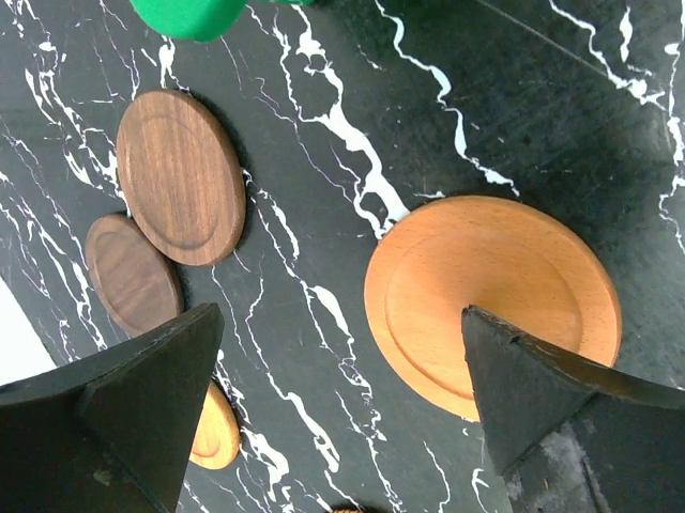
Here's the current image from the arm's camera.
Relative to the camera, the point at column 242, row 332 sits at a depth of twenty-three centimetres.
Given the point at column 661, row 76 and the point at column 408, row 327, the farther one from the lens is the point at column 408, row 327.
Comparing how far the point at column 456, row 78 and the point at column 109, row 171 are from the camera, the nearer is the point at column 456, row 78.
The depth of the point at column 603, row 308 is thirteen centimetres.
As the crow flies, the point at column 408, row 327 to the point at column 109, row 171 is twenty centimetres.
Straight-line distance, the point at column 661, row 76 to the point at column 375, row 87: eight centimetres.
